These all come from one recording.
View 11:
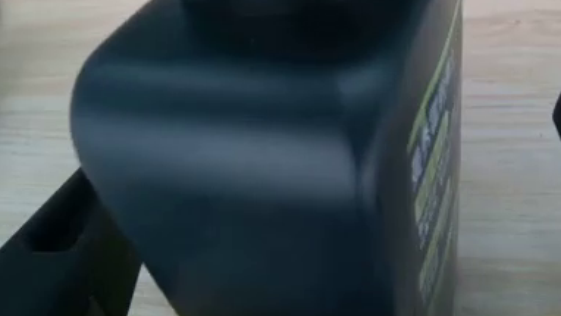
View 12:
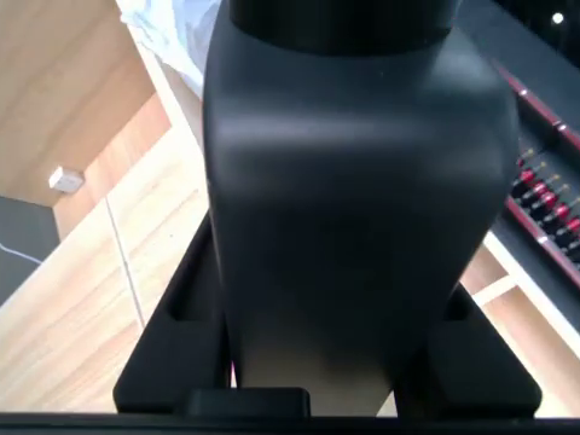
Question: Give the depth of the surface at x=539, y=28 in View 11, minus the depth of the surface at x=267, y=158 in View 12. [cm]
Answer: 15.5 centimeters

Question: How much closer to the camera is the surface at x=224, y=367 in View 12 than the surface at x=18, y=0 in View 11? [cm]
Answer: 29.5 centimeters

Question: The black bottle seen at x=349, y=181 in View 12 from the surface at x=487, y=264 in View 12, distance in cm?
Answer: 64.9 centimeters

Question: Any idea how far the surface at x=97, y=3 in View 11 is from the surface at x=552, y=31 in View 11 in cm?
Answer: 28.3 centimeters

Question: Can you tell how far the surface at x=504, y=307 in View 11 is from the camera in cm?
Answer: 12.1 centimeters

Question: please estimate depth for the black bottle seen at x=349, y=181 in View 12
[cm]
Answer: 4.6 centimeters

